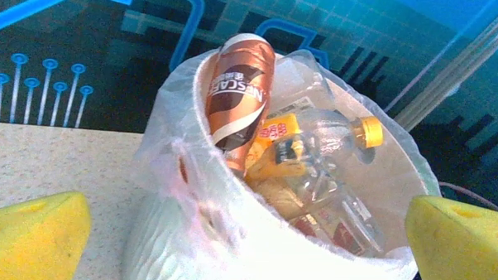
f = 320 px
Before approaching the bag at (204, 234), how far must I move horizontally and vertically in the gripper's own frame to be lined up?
The alignment correction needed for the bag at (204, 234) in the tool frame is 2.8 cm to the left and 11.0 cm down.
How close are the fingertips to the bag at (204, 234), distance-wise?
Distance from the claw tips to the bag is estimated at 13.9 cm.
